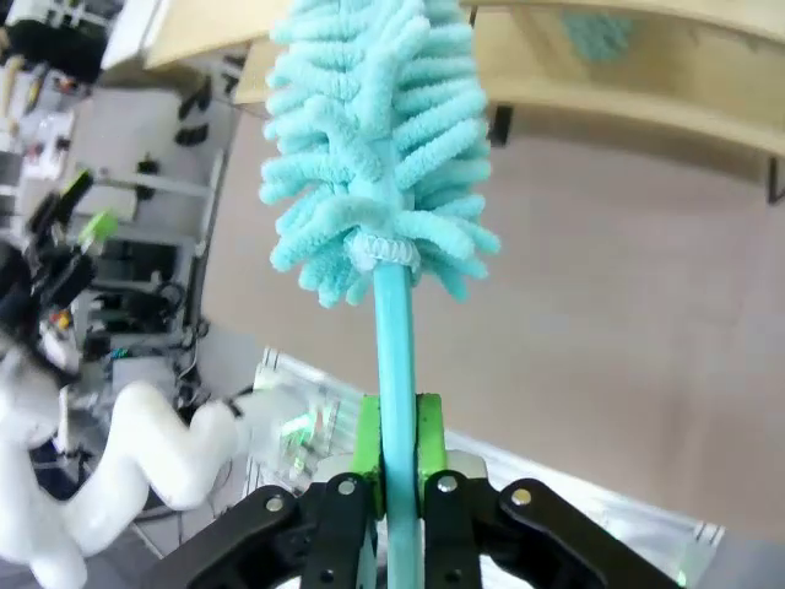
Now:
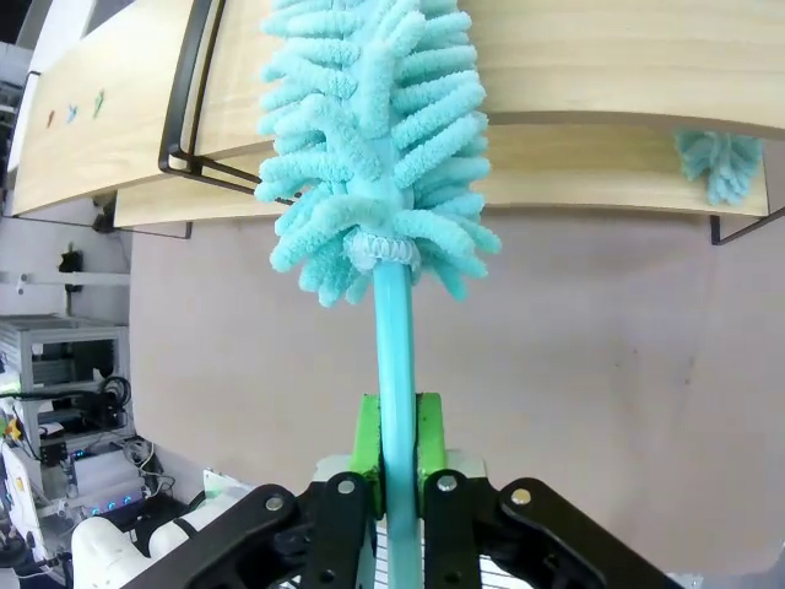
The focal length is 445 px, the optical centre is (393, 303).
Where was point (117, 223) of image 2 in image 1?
[236, 98]
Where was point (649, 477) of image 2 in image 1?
[690, 408]
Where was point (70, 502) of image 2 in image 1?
[102, 398]
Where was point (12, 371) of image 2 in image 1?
hidden
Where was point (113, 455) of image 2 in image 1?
[154, 360]
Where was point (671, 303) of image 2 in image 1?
[729, 247]
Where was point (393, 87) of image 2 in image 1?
moved
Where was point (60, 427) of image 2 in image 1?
[105, 327]
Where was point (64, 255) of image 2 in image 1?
[140, 163]
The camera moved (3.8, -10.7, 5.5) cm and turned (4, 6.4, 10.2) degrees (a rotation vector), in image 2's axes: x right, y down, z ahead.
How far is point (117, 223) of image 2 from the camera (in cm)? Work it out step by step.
In image 1: (236, 98)
Lens distortion: too large to triangulate
Estimated depth ≈ 58.5 cm
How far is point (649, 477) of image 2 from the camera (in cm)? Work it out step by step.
In image 1: (690, 408)
Lens distortion: too large to triangulate
Estimated depth ≈ 44.5 cm
